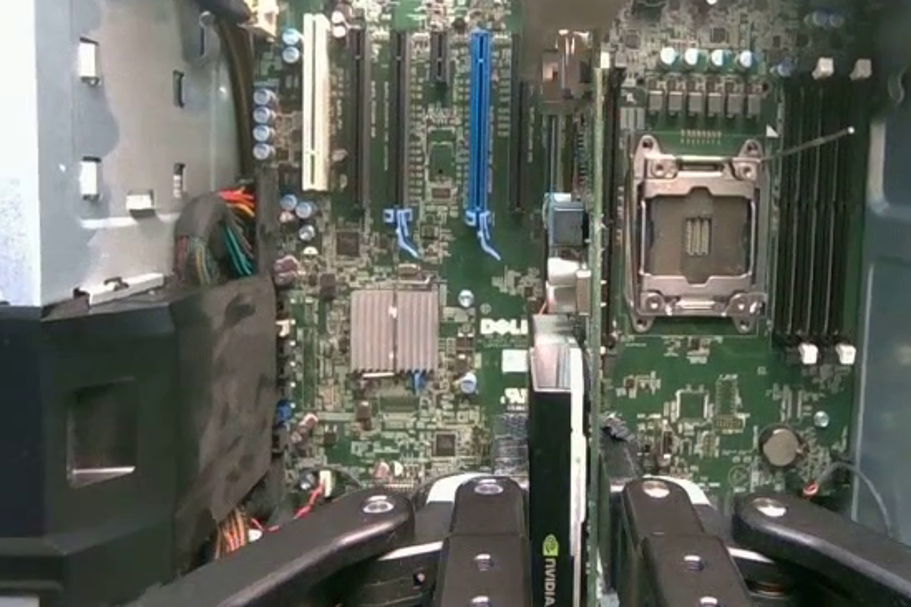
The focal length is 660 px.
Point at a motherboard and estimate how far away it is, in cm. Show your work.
Position in the image: (428, 173)
Edges: (279, 195), (858, 213)
Apparent size = √((858 − 279)² + (213 − 195)²) = 579 px
True size ≈ 30.3 cm
Depth = focal length × true size / apparent size = 660 × 30.3 / 579 = 34.5 cm
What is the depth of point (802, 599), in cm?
9.3
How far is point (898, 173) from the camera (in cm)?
32.6
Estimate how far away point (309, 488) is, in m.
0.343
